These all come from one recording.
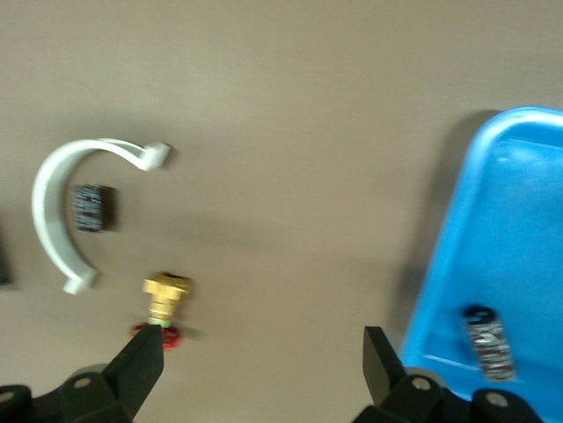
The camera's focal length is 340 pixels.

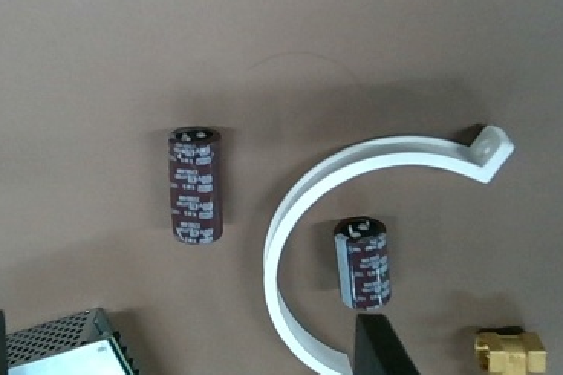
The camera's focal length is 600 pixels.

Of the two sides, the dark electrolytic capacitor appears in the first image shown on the right.
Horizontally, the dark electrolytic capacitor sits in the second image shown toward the left.
